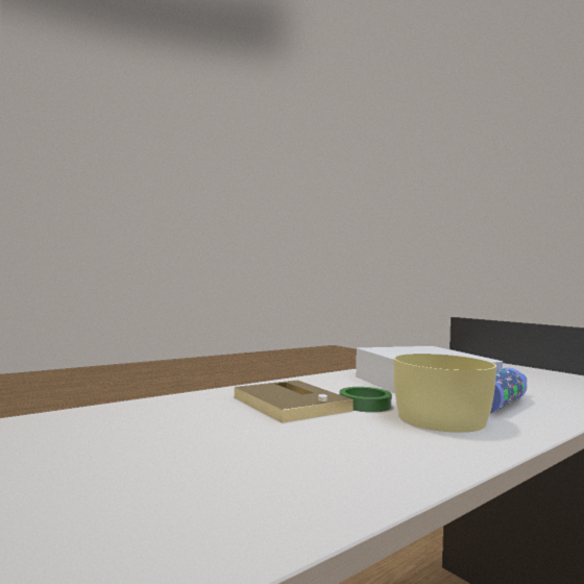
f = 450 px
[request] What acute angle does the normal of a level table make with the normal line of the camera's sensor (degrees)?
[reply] 89
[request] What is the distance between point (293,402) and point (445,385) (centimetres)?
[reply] 25.4
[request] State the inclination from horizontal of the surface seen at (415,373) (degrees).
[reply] 89
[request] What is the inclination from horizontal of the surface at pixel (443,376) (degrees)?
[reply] 89
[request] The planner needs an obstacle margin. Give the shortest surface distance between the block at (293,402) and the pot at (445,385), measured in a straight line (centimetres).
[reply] 7.4
